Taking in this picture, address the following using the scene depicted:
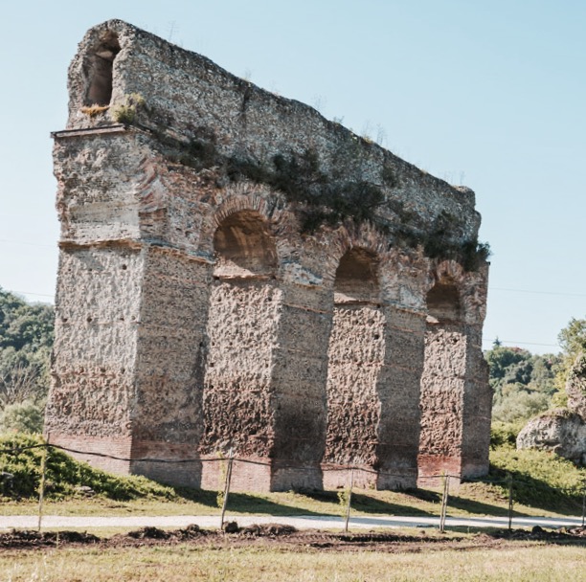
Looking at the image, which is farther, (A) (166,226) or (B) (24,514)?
(A) (166,226)

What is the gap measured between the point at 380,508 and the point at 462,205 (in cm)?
865

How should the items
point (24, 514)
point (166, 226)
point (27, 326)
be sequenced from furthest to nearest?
point (27, 326)
point (166, 226)
point (24, 514)

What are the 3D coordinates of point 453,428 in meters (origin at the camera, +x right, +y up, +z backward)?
(3.60, -3.08, -22.64)

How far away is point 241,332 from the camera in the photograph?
17.7m

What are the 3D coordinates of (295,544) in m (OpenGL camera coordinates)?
(0.02, -2.62, -10.46)

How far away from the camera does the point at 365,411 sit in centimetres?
1978

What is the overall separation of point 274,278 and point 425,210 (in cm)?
539

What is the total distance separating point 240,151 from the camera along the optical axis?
16.7 meters

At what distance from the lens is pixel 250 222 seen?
17312 mm

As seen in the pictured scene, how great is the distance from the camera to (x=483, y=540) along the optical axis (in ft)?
42.0

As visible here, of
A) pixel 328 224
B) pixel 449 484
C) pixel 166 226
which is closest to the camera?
pixel 166 226

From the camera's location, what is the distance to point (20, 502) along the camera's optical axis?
1197 centimetres

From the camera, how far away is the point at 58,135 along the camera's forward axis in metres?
15.2

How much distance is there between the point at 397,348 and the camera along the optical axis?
20.1 metres

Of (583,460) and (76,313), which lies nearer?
(76,313)

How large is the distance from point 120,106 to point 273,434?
5.96 m

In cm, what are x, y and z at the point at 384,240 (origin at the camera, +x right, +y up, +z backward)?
(180, 99, -1983)

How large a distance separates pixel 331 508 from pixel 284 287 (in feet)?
12.8

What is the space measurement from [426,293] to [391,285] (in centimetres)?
145

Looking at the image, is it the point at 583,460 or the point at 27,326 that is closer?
the point at 583,460

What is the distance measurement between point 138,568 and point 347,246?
11.3 metres

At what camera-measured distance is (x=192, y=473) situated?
14.8 meters
